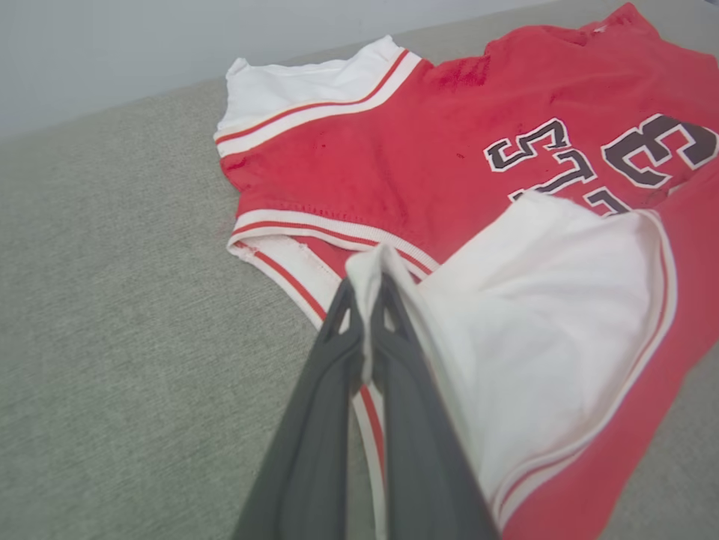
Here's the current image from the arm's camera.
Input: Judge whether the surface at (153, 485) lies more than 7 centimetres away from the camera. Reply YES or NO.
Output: YES
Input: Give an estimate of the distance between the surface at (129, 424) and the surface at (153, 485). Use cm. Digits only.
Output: 2.6
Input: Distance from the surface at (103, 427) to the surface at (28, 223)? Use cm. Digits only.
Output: 14.3
